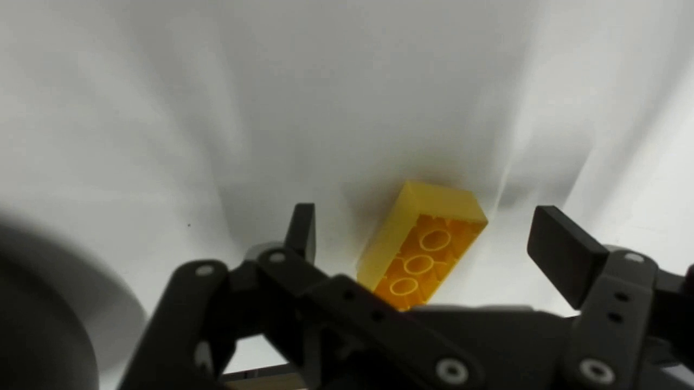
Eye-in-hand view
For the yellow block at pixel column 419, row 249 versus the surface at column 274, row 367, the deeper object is the surface at column 274, row 367.
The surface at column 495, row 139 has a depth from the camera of 157 millimeters.
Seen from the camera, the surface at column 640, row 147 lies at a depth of 170 millimeters.
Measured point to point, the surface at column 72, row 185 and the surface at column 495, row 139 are 161 millimeters apart.
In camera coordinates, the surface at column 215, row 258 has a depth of 183 millimeters.
